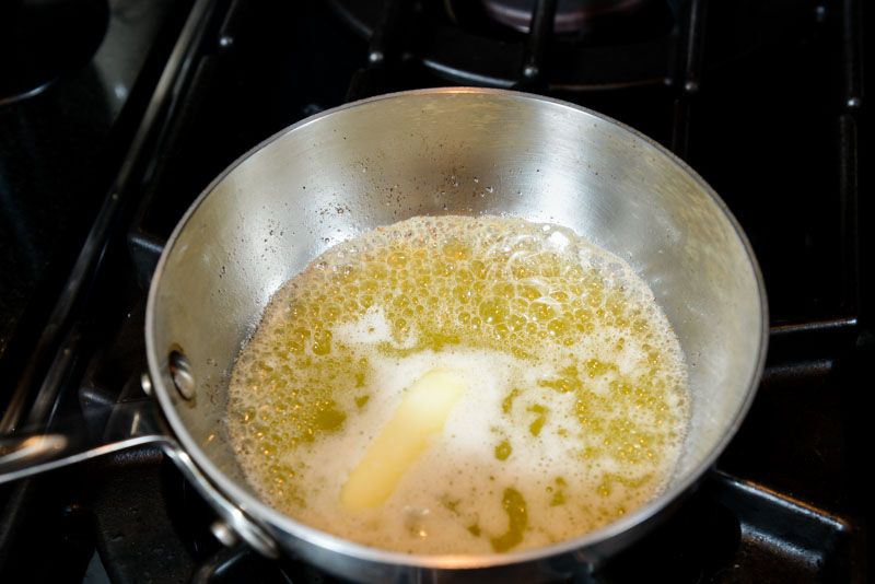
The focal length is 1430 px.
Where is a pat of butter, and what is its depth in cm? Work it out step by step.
Location: (403, 439)
Edge pixels: (350, 509), (453, 372)
Apparent span = sqrt((453 - 350)^2 + (509 - 372)^2) = 171 px
Real span: about 6.4 cm
Distance from the camera = focal length * real span / apparent span = 1430 * 6.4 / 171 = 53.5 cm
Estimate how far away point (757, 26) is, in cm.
64.5
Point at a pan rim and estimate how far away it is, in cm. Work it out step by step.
Location: (447, 560)
Edge pixels: (159, 398), (762, 363)
Apparent span = sqrt((762 - 159)^2 + (398 - 363)^2) = 604 px
Real span: about 18.7 cm
Distance from the camera = focal length * real span / apparent span = 1430 * 18.7 / 604 = 44.3 cm
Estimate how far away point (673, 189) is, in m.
0.558
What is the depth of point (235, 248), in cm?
57.3
